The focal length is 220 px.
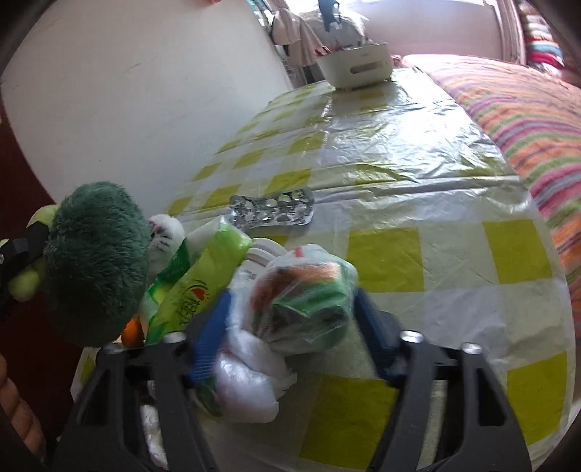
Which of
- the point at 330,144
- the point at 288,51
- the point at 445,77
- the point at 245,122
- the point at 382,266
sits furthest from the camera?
the point at 288,51

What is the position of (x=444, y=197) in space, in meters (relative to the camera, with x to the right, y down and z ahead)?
(0.132, -0.035, 0.158)

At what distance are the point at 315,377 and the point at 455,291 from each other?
100mm

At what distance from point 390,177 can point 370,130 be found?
13.1cm

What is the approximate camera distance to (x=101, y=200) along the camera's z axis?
0.278 feet

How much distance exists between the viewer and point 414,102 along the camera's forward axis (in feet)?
1.029

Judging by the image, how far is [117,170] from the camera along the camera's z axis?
438mm

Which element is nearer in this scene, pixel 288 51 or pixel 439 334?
pixel 439 334

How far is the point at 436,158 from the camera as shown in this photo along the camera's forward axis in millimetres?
194

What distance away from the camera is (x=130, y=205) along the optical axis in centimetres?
10.3

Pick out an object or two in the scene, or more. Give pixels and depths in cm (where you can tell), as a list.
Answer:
- green printed packet (196, 284): 14.8 cm
- silver blister pack (271, 212): 22.6 cm
- white crumpled bag (247, 381): 8.0 cm
- knotted clear plastic bag (302, 294)

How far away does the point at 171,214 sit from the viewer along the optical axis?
1.169ft

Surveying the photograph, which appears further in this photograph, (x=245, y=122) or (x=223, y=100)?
(x=245, y=122)

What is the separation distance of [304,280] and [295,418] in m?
0.084

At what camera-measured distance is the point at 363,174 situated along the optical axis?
221 millimetres

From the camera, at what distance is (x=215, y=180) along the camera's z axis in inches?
14.73

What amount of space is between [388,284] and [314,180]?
15.4cm

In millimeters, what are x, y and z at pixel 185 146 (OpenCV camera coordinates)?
(-351, -303, 638)
